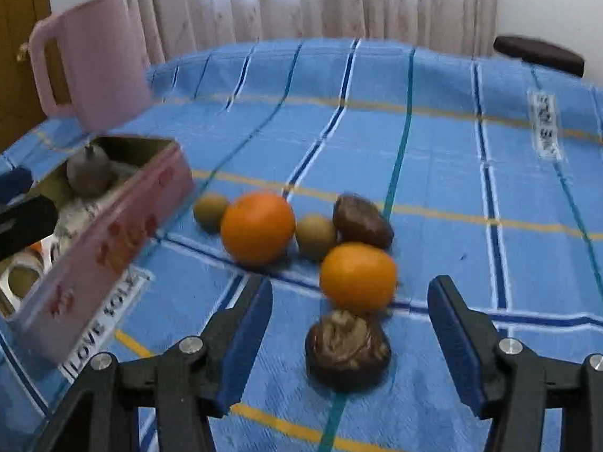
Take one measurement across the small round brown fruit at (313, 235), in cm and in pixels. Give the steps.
Real size ≈ 2.6 cm
Edges: (299, 251), (329, 219)
Apparent size = sqrt((329 - 299)^2 + (251 - 219)^2) = 44 px
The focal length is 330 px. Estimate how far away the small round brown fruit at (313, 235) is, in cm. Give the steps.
Distance from the camera = focal length * real size / apparent size = 330 * 2.6 / 44 = 19.5 cm
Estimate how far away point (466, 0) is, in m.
1.714
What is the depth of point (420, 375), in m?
0.134
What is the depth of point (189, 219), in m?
0.229
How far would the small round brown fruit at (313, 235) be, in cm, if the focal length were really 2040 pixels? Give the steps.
Distance from the camera = focal length * real size / apparent size = 2040 * 2.6 / 44 = 120.5 cm
